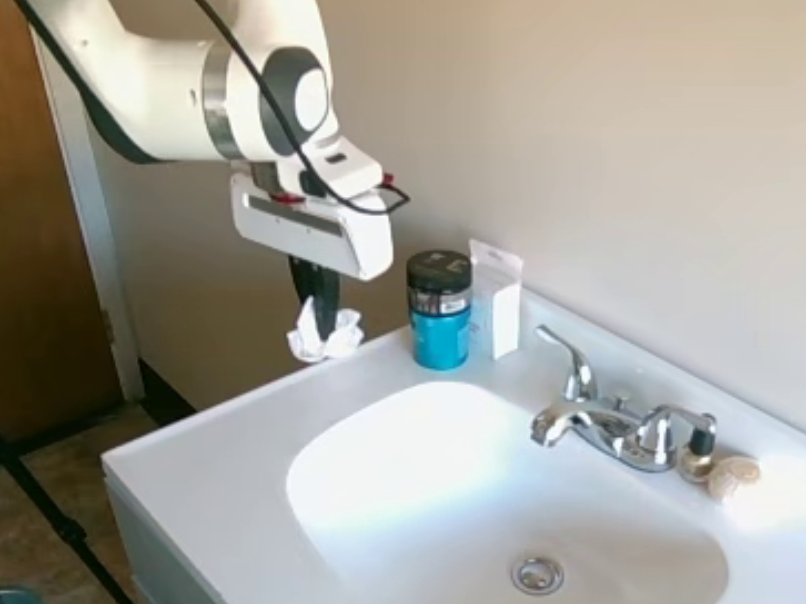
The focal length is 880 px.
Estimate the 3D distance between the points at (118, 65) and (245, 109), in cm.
9.9
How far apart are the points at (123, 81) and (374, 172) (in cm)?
22.0
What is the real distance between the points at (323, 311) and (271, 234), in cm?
9.3
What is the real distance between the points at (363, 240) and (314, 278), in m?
0.108
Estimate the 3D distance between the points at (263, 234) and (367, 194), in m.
0.149
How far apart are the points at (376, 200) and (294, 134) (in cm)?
12.4
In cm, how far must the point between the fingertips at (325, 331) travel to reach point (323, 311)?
3.8
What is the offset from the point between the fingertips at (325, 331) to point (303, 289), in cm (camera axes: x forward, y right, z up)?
-2.9, -1.7, 4.2
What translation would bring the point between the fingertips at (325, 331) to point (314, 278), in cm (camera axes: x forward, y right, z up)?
-5.1, -0.1, 5.1
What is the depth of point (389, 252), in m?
0.833
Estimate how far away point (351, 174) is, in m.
0.790
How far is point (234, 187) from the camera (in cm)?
89.2
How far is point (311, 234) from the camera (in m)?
0.844
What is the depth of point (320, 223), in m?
0.832
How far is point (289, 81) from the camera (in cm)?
68.5
